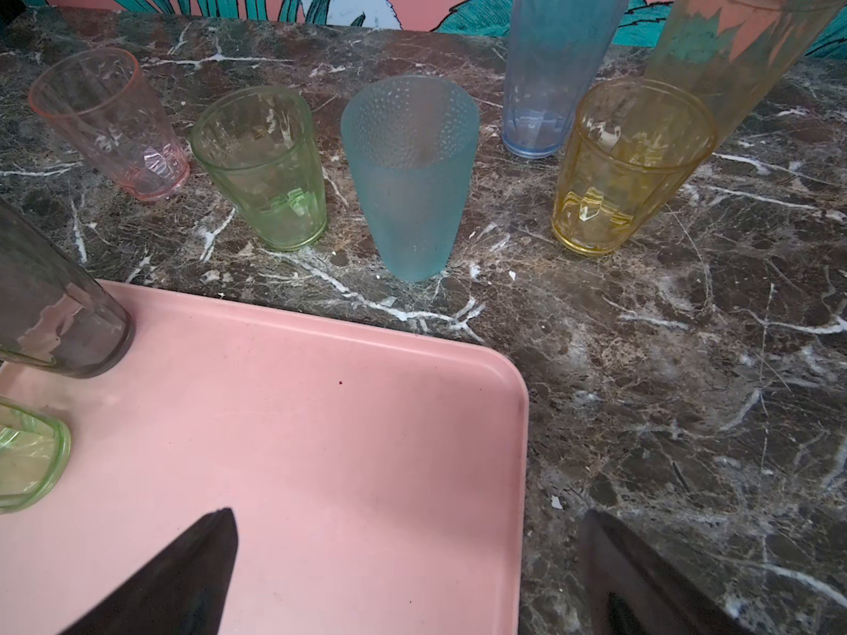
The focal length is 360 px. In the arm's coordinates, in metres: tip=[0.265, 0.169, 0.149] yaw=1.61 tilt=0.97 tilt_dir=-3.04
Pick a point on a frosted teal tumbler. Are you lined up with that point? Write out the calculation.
Frosted teal tumbler: pixel (410, 120)
Going straight down, the gripper lands at: (419, 535)
Offset right in the picture ≈ 0.004 m
Offset up in the picture ≈ 0.222 m
Picture right, in the arm's axes = (cos(yaw), sin(yaw)) = (cos(1.61), sin(1.61)) = (-0.039, 0.999)
Picture up, in the arm's axes = (-sin(yaw), cos(yaw)) = (-0.999, -0.039)
Move = offset right · picture right + offset up · picture up = 0.004 · (-0.039, 0.999) + 0.222 · (-0.999, -0.039) = (-0.222, -0.005) m
New position = tip + move = (0.265, 0.169) + (-0.222, -0.005) = (0.043, 0.164) m
Length of the move = √((-0.222)² + (-0.005)²) = 0.222 m
Lined up (within 0.02 m)? 0.222 ≥ 0.02, so no
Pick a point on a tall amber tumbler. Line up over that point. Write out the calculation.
Tall amber tumbler: pixel (728, 47)
Going straight down, the gripper lands at: (419, 535)
Offset right in the picture ≈ 0.192 m
Offset up in the picture ≈ 0.235 m
Picture right, in the arm's axes = (cos(yaw), sin(yaw)) = (cos(1.61), sin(1.61)) = (-0.039, 0.999)
Picture up, in the arm's axes = (-sin(yaw), cos(yaw)) = (-0.999, -0.039)
Move = offset right · picture right + offset up · picture up = 0.192 · (-0.039, 0.999) + 0.235 · (-0.999, -0.039) = (-0.242, 0.183) m
New position = tip + move = (0.265, 0.169) + (-0.242, 0.183) = (0.023, 0.352) m
Length of the move = √((-0.242)² + 0.183²) = 0.303 m
Lined up already (within 0.02 m)? 0.303 ≥ 0.02, so no
